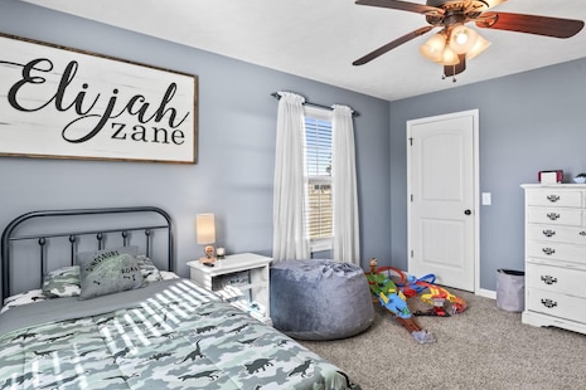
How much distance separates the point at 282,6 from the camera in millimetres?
2470

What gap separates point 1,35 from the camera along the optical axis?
97.0 inches

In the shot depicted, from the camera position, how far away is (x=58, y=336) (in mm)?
1805

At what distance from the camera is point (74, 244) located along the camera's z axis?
275cm

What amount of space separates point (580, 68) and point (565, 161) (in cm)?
91

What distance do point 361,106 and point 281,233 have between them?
6.78 ft

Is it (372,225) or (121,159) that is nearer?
(121,159)

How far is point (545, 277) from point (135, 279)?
3.40m

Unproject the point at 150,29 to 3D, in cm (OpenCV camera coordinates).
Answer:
(-110, -130, 294)

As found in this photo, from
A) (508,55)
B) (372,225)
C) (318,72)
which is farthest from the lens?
(372,225)

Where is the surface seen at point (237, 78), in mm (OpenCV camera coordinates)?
(-519, -1133, 3546)

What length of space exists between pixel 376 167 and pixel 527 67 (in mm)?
2097

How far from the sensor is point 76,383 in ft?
4.53

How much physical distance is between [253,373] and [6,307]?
178cm

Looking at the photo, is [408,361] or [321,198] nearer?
[408,361]

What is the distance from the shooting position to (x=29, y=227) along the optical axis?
102 inches

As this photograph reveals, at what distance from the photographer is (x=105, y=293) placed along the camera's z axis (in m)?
2.38

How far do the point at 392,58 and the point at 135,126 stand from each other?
235 centimetres

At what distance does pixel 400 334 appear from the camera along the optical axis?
3.13 meters

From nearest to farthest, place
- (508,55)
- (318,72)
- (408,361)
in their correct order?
(408,361), (508,55), (318,72)

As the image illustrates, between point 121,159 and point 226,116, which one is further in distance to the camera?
point 226,116

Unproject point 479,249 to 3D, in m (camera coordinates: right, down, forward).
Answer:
(2.23, 0.65, 4.06)

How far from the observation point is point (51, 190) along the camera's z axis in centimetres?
267
